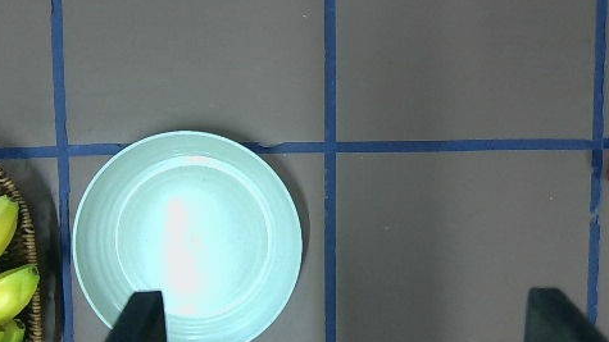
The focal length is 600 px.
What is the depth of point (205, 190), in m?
0.532
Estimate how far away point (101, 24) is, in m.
0.525
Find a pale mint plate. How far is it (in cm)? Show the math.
Position in the image: (186, 217)
Edges: (85, 192), (292, 291)
Span in the image = √((292 − 85)² + (291 − 192)²) = 229 px
True span ≈ 19.8 cm
Distance = focal length × true span / span in the image = 600 × 19.8 / 229 = 51.9 cm
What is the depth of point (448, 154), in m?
0.534
